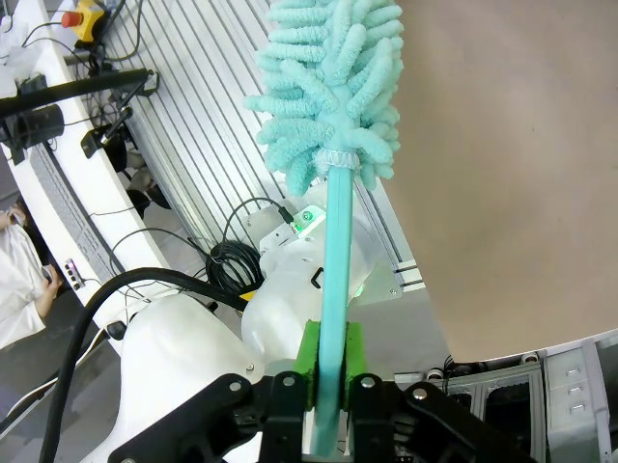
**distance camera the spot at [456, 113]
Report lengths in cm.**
Its depth is about 31.3 centimetres.

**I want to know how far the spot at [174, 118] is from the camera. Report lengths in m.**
0.627 metres or so.

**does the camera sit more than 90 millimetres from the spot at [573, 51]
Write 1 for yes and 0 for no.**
1

